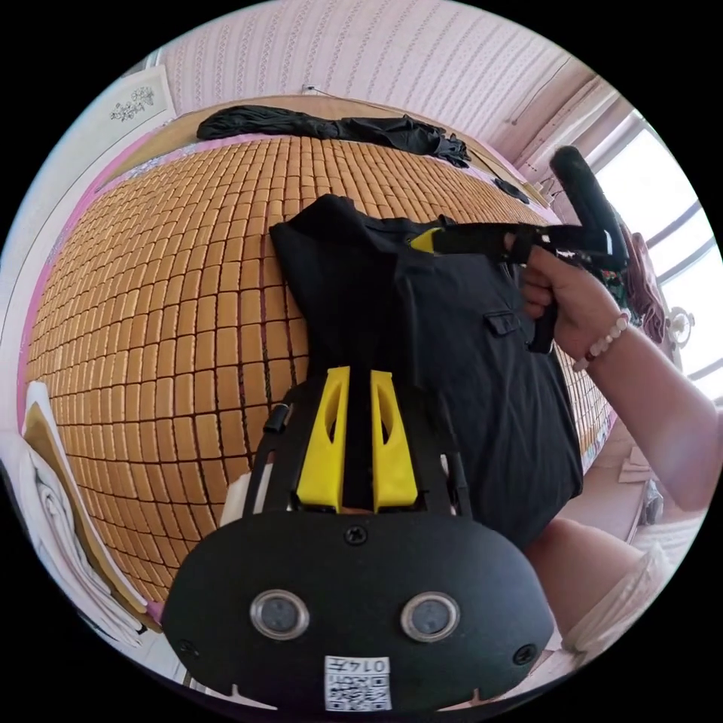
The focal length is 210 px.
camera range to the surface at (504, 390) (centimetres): 26.9
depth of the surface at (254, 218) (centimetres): 23.9
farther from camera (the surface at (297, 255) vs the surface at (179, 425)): surface at (297, 255)
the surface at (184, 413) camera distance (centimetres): 16.4
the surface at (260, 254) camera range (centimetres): 22.7
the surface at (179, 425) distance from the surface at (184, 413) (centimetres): 1.4
